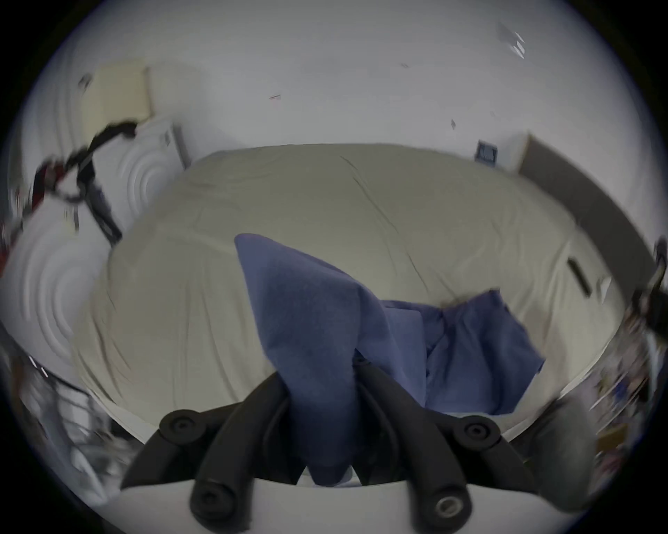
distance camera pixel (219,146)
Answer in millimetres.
It's about 888mm away.
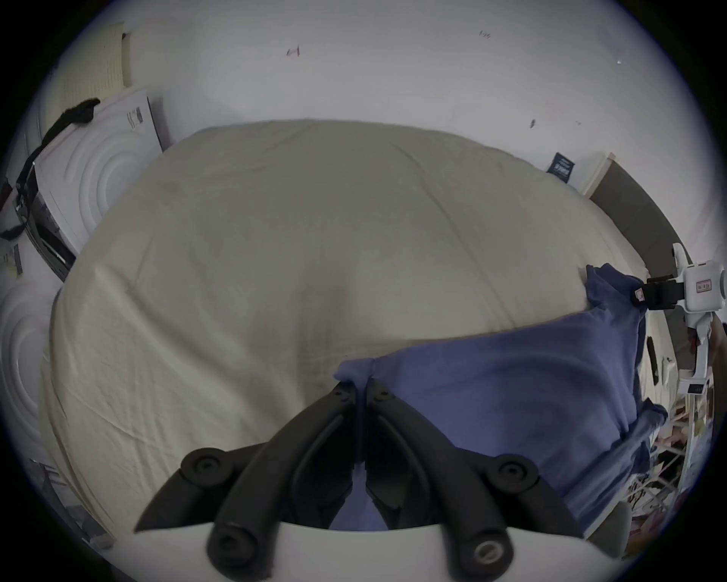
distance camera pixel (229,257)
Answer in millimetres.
It's about 208mm away.
